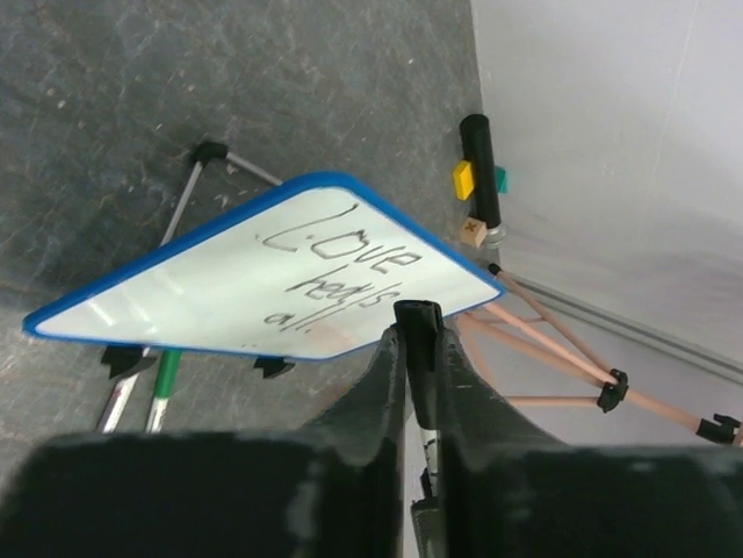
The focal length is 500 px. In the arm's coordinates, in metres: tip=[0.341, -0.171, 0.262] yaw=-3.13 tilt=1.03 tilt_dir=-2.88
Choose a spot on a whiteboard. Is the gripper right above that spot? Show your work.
Whiteboard: pixel (279, 284)
Spot straight below the gripper: (5, 156)
Offset right in the image ≈ 0.064 m
Offset up in the image ≈ -0.081 m
Image right, in the arm's axes = (cos(yaw), sin(yaw)) = (cos(-3.13), sin(-3.13)) = (-1.000, -0.012)
Image up, in the arm's axes = (-sin(yaw), cos(yaw)) = (0.012, -1.000)
Move = offset right × image right + offset up × image up = 0.064 × (-1.000, -0.012) + (-0.081) × (0.012, -1.000) = (-0.065, 0.080) m
Target = tip + move = (0.341, -0.171) + (-0.065, 0.080) = (0.276, -0.091) m
Length of the move = √((-0.065)² + 0.080²) = 0.103 m
Lined up (within 0.02 m)? 0.103 ≥ 0.02, so no
